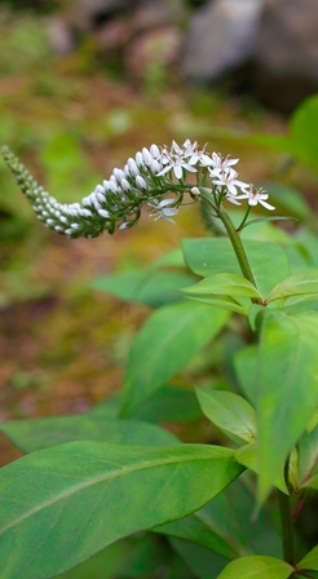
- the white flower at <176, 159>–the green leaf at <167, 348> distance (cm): 12
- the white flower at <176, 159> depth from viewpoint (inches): 10
